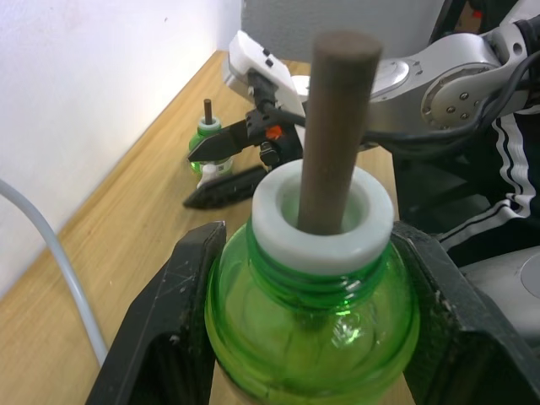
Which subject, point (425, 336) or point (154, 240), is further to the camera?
point (154, 240)

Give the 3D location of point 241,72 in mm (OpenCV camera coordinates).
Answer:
(-17, -84, 218)

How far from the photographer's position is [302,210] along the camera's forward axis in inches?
2.45

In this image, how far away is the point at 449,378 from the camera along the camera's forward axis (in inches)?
2.43

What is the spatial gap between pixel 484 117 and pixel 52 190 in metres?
0.331

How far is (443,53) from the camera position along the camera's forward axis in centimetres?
22.2

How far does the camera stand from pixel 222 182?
0.295 metres

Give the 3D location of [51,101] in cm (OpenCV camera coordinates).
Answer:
(-16.9, -7.7, 26.0)

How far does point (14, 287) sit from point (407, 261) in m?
0.279

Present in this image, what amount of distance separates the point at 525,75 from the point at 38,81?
1.096ft

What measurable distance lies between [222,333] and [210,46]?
58.7cm

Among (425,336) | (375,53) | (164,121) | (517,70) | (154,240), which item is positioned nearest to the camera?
(375,53)

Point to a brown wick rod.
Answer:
[331,152]

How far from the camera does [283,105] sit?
0.766ft

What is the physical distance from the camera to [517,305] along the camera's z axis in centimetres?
29.1

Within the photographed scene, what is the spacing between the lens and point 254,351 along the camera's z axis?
2.45 inches

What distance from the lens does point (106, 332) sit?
0.221 meters

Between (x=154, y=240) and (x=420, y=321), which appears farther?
(x=154, y=240)
